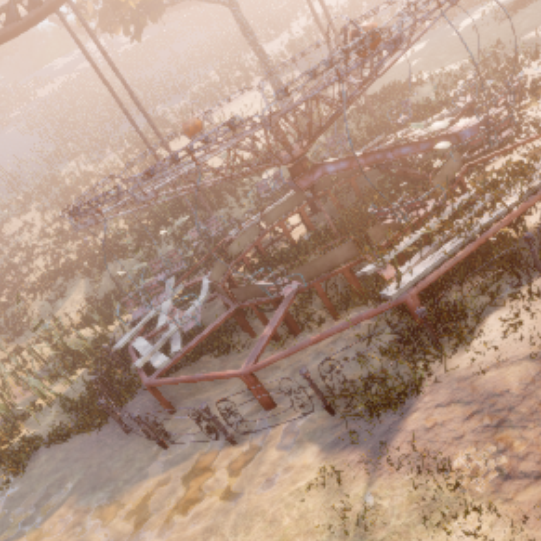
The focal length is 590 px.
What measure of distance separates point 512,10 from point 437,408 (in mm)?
26072

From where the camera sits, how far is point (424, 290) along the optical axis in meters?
10.2

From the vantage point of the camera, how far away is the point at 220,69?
52624 mm

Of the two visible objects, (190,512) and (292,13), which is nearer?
(190,512)

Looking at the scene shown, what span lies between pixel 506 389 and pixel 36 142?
57.4 m

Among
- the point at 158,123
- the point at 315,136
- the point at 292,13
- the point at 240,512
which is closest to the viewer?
the point at 240,512

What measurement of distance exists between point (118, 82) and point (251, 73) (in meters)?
21.0

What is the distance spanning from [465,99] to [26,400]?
53.3 feet

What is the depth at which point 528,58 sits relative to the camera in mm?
21236

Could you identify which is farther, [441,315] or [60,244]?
[60,244]

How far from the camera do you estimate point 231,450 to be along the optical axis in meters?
10.1

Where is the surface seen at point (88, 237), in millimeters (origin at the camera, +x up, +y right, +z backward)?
(1366, -9658, -35940)

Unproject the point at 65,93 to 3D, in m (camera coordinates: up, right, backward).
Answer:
(16.70, -19.83, -69.95)

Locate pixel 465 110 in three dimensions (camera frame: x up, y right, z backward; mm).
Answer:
(4447, 5719, -17782)

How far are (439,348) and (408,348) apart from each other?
0.48 meters

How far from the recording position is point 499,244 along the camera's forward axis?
10563mm

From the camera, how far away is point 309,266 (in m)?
12.2

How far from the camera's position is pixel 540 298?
8.31 m

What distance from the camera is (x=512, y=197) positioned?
10124 mm

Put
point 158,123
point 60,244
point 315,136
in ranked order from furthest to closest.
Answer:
point 158,123 → point 60,244 → point 315,136

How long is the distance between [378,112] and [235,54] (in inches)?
1409

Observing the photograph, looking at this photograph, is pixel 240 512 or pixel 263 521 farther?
pixel 240 512

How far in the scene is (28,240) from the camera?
39170 mm
